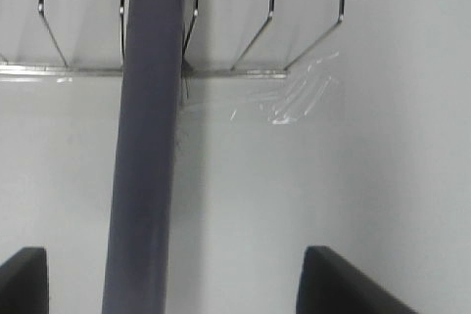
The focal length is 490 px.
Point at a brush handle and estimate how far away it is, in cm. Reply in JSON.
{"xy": [150, 134], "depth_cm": 24.1}
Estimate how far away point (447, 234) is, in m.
0.346
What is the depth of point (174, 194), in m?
0.330
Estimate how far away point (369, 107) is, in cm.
34.1
